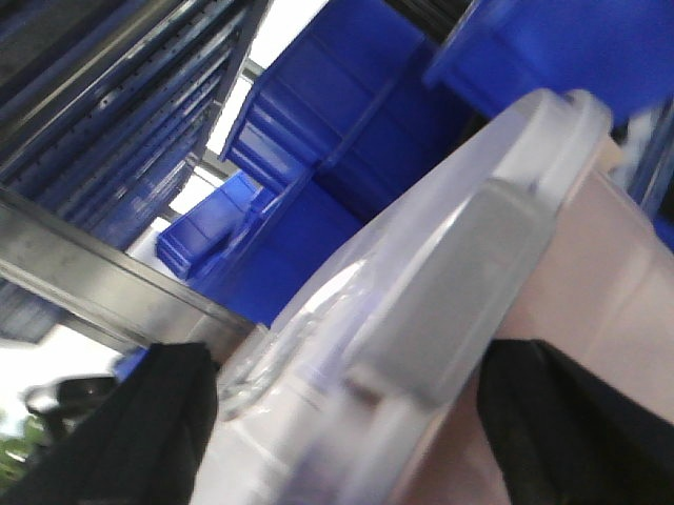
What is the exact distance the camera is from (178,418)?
0.288 feet

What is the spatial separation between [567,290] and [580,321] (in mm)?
10

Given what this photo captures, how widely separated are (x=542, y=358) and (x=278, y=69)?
835 mm

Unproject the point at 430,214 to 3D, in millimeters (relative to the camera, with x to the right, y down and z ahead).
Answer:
(33, -7, 194)

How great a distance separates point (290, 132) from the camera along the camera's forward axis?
832 millimetres

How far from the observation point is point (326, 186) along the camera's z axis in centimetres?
81.0

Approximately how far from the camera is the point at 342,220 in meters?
0.804

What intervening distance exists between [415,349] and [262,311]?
71.9cm

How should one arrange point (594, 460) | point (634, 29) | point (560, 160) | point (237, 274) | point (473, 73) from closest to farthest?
1. point (594, 460)
2. point (560, 160)
3. point (634, 29)
4. point (473, 73)
5. point (237, 274)

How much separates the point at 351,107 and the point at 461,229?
781mm

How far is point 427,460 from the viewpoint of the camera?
0.113 metres

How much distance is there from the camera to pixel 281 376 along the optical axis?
0.740 feet

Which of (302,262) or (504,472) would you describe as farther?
(302,262)

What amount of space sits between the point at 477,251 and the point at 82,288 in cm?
56.3

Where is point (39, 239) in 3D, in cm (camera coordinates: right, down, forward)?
(-32.1, 0.8, 56.1)

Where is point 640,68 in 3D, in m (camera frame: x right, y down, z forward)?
(0.258, -0.141, 0.459)

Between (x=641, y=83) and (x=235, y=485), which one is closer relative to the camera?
(x=235, y=485)

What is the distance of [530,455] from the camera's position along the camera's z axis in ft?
0.274

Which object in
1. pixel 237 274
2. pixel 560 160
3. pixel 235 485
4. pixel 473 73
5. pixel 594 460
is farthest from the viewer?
pixel 237 274

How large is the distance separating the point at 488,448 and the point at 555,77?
1.571ft

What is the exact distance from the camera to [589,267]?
0.153 m

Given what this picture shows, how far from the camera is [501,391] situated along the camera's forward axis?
98 mm

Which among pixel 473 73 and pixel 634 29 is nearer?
pixel 634 29
